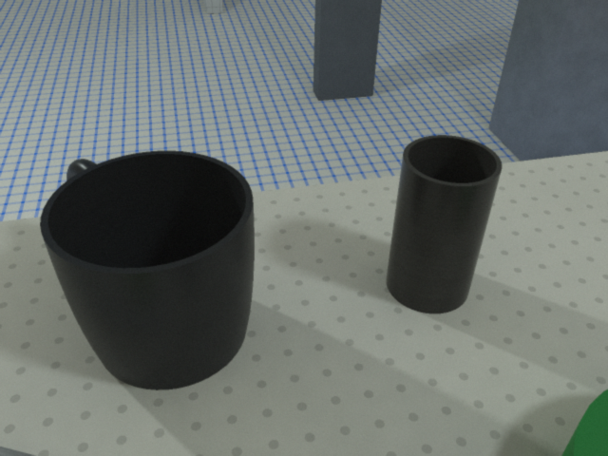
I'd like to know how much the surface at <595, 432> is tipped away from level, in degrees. about 0 deg
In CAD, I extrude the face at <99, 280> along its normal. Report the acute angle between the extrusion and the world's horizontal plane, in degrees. about 0 deg
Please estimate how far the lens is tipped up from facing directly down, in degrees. about 52 deg
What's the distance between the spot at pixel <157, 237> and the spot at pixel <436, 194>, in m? about 0.126 metres
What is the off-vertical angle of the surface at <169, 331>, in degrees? about 3 deg
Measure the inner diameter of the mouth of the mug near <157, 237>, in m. about 0.070 metres
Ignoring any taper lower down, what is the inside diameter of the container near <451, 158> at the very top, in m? about 0.036 metres
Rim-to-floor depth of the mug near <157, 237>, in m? about 0.064 metres
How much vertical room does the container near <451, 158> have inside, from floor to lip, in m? about 0.067 metres
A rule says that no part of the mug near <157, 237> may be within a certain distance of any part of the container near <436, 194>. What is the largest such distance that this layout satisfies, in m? about 0.063 metres
